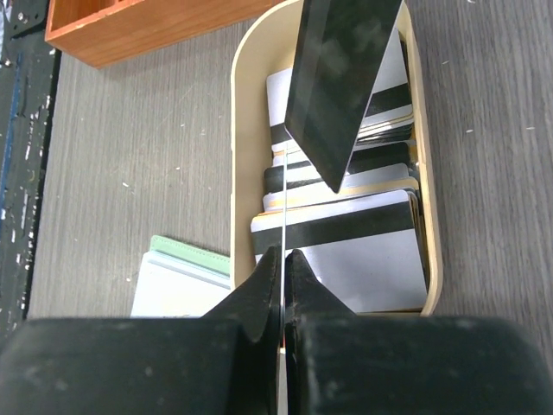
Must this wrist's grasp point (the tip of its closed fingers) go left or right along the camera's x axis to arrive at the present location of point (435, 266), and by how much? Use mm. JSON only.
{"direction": "right", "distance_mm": 62}

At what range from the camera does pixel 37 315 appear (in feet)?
1.125

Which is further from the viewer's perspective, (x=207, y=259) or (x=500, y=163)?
(x=207, y=259)

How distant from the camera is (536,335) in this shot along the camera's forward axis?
6.44 inches

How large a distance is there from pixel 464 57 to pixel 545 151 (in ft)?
0.219

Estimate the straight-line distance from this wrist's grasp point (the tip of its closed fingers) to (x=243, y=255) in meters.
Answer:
0.055

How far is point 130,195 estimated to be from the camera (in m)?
0.310

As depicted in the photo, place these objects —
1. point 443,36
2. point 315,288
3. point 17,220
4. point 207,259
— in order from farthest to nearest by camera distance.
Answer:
point 17,220, point 207,259, point 443,36, point 315,288

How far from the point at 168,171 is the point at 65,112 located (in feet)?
0.540

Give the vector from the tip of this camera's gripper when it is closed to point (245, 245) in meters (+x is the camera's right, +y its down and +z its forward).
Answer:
(-0.019, 0.000, 0.054)

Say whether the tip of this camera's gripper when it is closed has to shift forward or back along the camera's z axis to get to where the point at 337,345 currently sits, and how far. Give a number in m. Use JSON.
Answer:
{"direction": "back", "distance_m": 0.117}

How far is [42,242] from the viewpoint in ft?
1.172

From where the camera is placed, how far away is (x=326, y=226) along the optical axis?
0.185 m

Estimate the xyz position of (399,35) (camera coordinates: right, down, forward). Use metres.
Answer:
(0.069, -0.096, 0.207)

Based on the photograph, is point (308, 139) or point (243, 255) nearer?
point (308, 139)

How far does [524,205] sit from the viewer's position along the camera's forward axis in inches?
6.88

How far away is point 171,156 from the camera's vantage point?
0.966 ft

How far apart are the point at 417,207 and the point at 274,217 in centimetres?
7.4

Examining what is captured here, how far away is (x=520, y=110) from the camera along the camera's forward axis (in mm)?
183

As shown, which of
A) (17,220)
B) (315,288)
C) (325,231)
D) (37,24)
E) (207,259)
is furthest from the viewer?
(37,24)

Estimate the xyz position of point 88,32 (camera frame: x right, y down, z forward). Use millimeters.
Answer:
(-151, -141, 306)

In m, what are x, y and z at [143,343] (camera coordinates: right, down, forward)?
(-0.012, 0.012, 0.033)

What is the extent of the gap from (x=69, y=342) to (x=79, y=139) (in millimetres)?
372

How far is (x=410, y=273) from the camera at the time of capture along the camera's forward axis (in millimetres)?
165

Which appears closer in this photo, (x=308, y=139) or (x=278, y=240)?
(x=308, y=139)

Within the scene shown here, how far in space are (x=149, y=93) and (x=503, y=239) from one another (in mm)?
283

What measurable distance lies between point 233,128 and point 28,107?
12.62 inches
